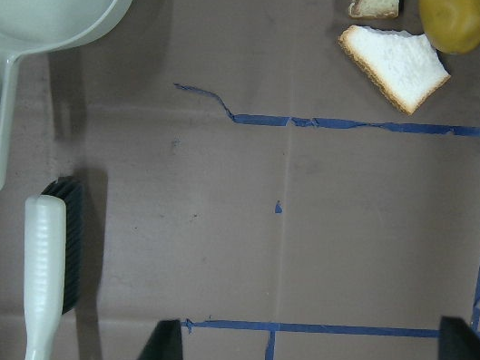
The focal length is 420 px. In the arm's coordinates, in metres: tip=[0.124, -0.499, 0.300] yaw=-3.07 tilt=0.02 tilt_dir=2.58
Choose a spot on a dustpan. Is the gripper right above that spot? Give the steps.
Dustpan: pixel (46, 4)
Spot straight below the gripper: (284, 195)
Offset right in the picture ≈ -0.238 m
Offset up in the picture ≈ 0.203 m
Picture right, in the arm's axes = (cos(yaw), sin(yaw)) = (cos(-3.07), sin(-3.07)) = (-0.997, -0.072)
Picture up, in the arm's axes = (-sin(yaw), cos(yaw)) = (0.072, -0.997)
Move = offset right × picture right + offset up × picture up = -0.238 × (-0.997, -0.072) + 0.203 × (0.072, -0.997) = (0.252, -0.185) m
New position = tip + move = (0.124, -0.499) + (0.252, -0.185) = (0.376, -0.684) m
Distance to move = √(0.252² + (-0.185)²) = 0.313 m
Lined up (within 0.02 m)? 0.313 ≥ 0.02, so no
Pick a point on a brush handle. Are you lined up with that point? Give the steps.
Brush handle: pixel (44, 230)
Spot straight below the gripper: (284, 195)
Offset right in the picture ≈ -0.235 m
Offset up in the picture ≈ -0.020 m
Picture right, in the arm's axes = (cos(yaw), sin(yaw)) = (cos(-3.07), sin(-3.07)) = (-0.997, -0.072)
Picture up, in the arm's axes = (-sin(yaw), cos(yaw)) = (0.072, -0.997)
Move = offset right × picture right + offset up × picture up = -0.235 × (-0.997, -0.072) + (-0.020) × (0.072, -0.997) = (0.233, 0.037) m
New position = tip + move = (0.124, -0.499) + (0.233, 0.037) = (0.357, -0.462) m
Distance to move = √(0.233² + 0.037²) = 0.236 m
Lined up (within 0.02 m)? 0.236 ≥ 0.02, so no
